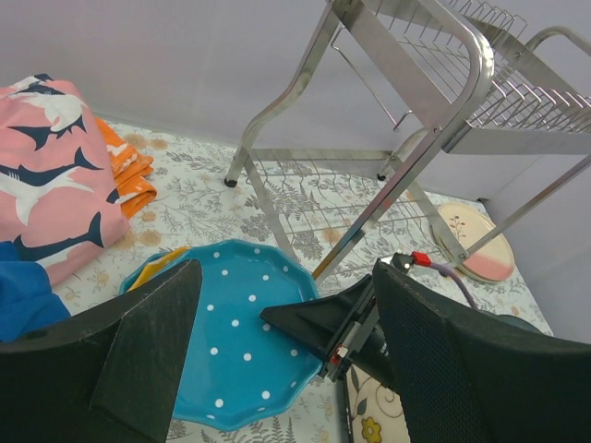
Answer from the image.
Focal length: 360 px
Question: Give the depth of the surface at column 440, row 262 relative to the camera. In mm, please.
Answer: approx. 752 mm

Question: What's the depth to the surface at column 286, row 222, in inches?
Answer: approx. 25.6 in

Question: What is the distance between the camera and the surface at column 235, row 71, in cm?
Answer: approx. 62.5 cm

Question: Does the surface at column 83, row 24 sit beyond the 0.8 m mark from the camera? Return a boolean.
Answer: false

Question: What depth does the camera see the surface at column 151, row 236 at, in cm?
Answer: approx. 53.1 cm

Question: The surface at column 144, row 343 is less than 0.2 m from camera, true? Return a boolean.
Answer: true

